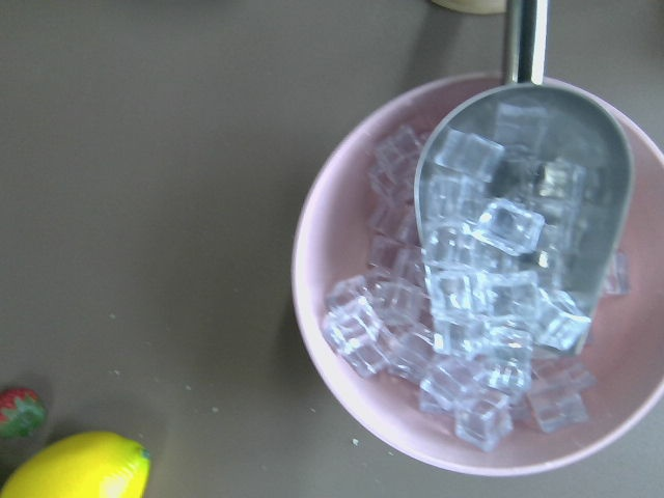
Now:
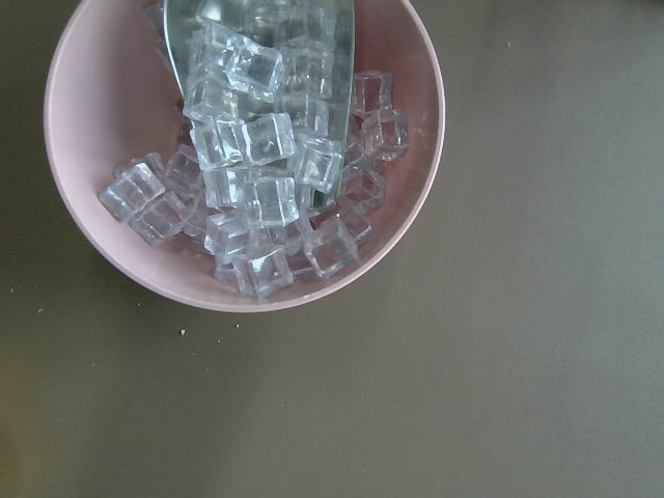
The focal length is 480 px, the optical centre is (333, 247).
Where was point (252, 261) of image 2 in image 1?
[480, 416]
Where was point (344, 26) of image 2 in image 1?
[598, 186]
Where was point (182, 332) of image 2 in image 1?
[354, 441]
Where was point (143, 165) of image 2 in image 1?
[364, 300]
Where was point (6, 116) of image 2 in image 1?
[190, 211]
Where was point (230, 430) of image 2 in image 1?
out of view
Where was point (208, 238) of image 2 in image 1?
[428, 380]
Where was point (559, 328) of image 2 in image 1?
out of view
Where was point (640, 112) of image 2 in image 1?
out of view
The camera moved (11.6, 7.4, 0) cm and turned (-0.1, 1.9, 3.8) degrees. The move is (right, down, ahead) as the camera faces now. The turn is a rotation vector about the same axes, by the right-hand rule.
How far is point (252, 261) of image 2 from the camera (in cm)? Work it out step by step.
In image 1: (480, 416)
Lens distortion: small
Corrected for the turn = (480, 416) rotated by (0.1, -1.9, -3.8) degrees = (473, 404)
Parallax in x = 473 − 252 = 221 px
Pixels from centre = 473 − 333 = 140 px
Depth = (focal length × move right − pixels from centre × move ahead) ÷ parallax = (480 × 11.6 − 140 × 0) ÷ 221 = (5568 − 0) ÷ 221 = 5568 ÷ 221 = 25.2 cm
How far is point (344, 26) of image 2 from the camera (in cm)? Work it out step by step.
In image 1: (598, 186)
Lens distortion: small
Corrected for the turn = (598, 186) rotated by (0.1, -1.9, -3.8) degrees = (573, 170)
Parallax in x = 573 − 344 = 229 px
Pixels from centre = 573 − 333 = 240 px
Depth = (focal length × move right − pixels from centre × move ahead) ÷ parallax = (480 × 11.6 − 240 × 0) ÷ 229 = (5568 − 0) ÷ 229 = 5568 ÷ 229 = 24.3 cm
